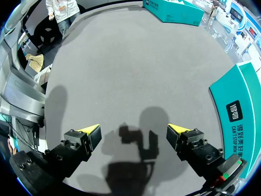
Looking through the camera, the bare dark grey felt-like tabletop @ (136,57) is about 28.0 cm away.
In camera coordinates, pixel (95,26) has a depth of 39.0 cm.
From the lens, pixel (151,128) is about 21.1 cm away.
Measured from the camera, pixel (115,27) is 35.9 cm away.
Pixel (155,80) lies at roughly 24.9 cm from the camera.
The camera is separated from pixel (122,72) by 26.6 cm.
